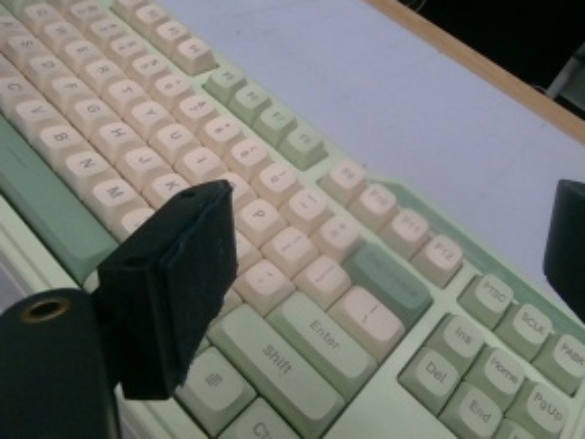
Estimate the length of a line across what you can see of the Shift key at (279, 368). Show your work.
Real size: about 1.7 cm
Endpoints: (259, 389), (296, 352)
Size in the image = sqrt((296 - 259)^2 + (389 - 352)^2) = 52 px
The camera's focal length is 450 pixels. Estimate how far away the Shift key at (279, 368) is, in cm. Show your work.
Distance from the camera = focal length * real size / size in the image = 450 * 1.7 / 52 = 14.7 cm
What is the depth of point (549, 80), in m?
1.59
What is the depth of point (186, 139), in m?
0.20
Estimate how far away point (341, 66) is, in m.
0.35
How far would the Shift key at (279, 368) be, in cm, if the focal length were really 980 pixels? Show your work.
Distance from the camera = focal length * real size / size in the image = 980 * 1.7 / 52 = 32.0 cm
